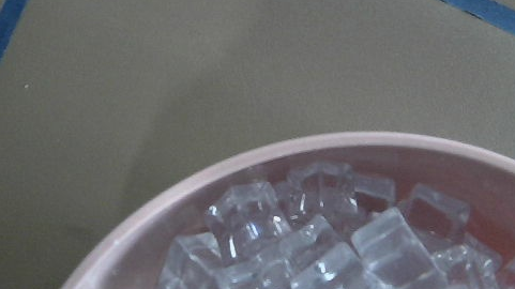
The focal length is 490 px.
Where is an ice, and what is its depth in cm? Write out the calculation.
Position in the image: (393, 254)
Opposite edges: (373, 273), (422, 244)
Size in pixels = √((422 - 373)² + (273 - 244)²) = 57 px
Real size ≈ 1.9 cm
Distance = focal length · real size / size in pixels = 490 · 1.9 / 57 = 16.3 cm
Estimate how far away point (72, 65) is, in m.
0.23
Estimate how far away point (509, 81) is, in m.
0.23
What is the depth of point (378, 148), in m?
0.14
